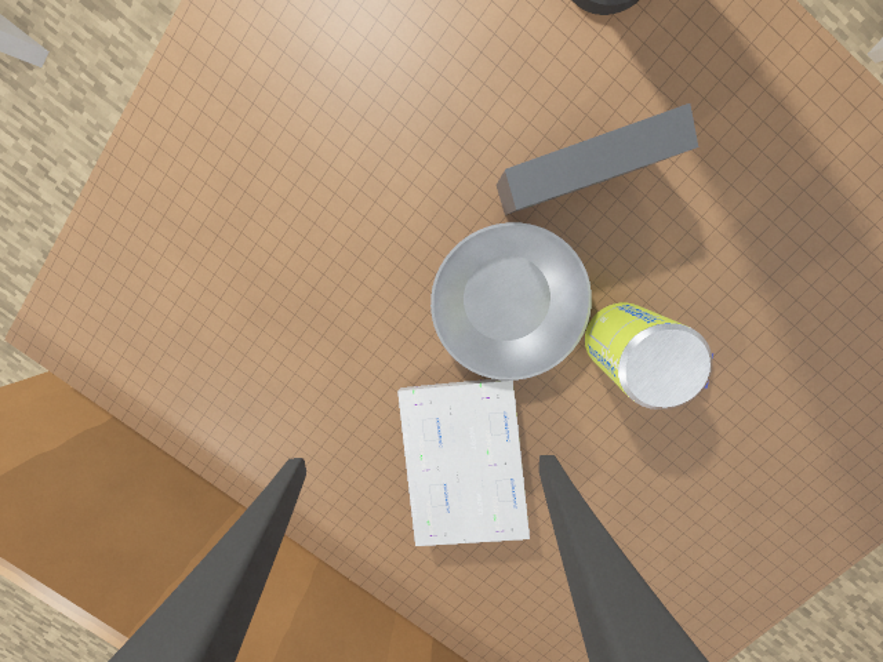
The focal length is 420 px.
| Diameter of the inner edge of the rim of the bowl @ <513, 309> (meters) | 0.15 m |
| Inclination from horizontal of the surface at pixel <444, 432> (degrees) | 11 degrees |
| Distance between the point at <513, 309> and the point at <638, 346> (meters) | 0.14 m |
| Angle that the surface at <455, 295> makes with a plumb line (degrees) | 47 degrees |
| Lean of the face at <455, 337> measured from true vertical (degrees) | 39 degrees |
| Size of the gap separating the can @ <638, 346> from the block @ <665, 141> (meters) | 0.12 m |
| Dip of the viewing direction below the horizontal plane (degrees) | 76 degrees |
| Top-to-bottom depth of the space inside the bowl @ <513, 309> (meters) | 0.04 m |
